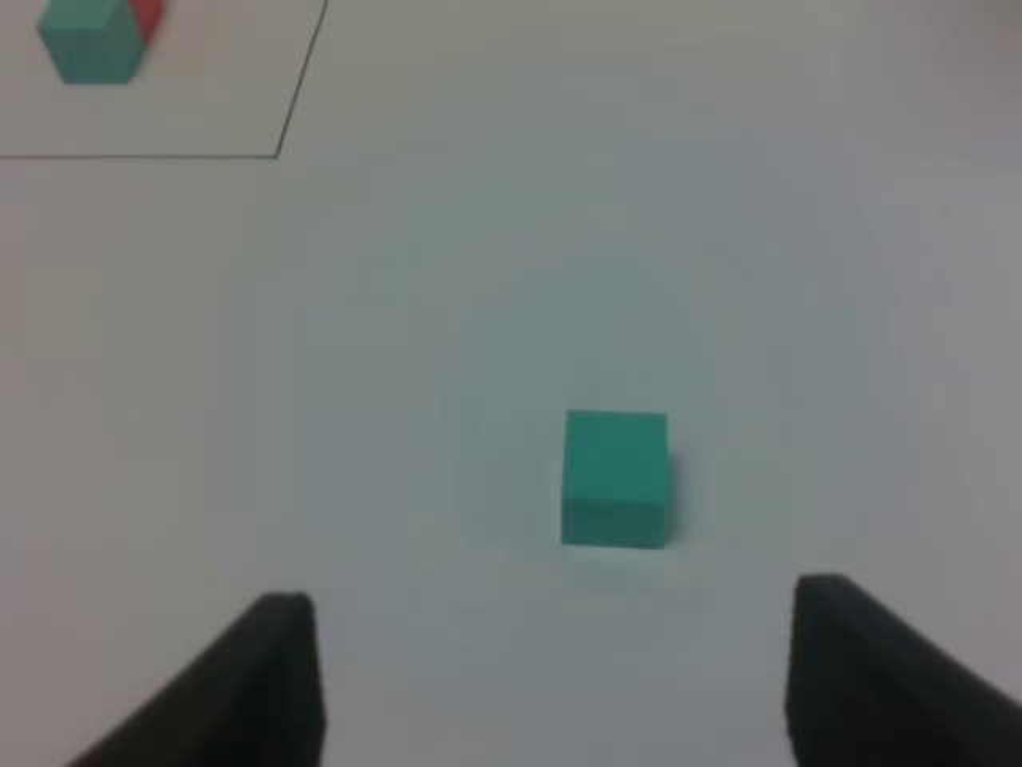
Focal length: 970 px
Q1. Planning a pinch grasp: is the teal cube at x=615, y=478 narrower than the 0.02 m finger gap? (Y/N)
A1. N

Q2. Depth estimate for the teal cube at x=615, y=478, please.
A2. 0.369 m.

